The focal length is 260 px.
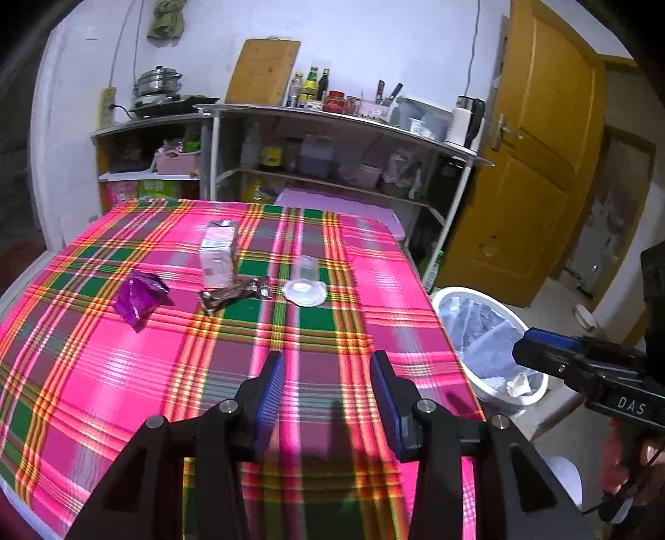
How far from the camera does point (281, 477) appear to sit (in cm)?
13.3

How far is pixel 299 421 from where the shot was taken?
6.67 inches

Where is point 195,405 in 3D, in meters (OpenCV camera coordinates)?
(-0.100, 0.086, 0.159)

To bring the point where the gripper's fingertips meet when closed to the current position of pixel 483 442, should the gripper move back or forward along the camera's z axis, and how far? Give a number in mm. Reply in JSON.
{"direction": "back", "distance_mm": 72}

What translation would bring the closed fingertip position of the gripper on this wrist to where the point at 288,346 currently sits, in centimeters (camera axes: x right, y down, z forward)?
(-3.7, 1.5, 9.4)

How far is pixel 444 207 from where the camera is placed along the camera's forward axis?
43.73 inches

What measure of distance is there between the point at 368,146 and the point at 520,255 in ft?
3.453

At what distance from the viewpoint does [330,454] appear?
15.2 centimetres

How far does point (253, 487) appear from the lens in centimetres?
12.2

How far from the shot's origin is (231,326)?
22.8cm

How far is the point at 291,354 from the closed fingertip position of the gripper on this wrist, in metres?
0.096

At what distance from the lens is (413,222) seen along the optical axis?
1406mm

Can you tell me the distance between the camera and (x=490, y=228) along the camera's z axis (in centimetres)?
108.4

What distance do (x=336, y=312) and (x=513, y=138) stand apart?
1226mm

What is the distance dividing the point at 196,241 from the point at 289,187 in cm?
98.1

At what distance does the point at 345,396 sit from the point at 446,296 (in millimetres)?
279

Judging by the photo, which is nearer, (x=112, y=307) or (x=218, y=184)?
(x=112, y=307)

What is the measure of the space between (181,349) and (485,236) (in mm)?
1348

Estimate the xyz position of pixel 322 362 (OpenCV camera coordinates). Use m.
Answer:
(-0.006, 0.063, 0.218)

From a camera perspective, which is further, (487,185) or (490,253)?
(490,253)

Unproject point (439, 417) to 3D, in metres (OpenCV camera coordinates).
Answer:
(0.035, 0.040, 0.068)

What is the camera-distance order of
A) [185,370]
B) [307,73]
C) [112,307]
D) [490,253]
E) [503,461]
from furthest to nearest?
[490,253], [307,73], [112,307], [185,370], [503,461]

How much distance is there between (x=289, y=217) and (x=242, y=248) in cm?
13.6

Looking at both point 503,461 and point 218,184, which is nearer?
point 503,461

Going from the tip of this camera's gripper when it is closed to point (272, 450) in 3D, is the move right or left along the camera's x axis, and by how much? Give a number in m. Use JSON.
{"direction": "left", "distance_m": 0.039}

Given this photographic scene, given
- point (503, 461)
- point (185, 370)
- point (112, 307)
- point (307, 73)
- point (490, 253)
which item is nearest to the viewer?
point (503, 461)

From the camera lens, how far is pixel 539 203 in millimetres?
959
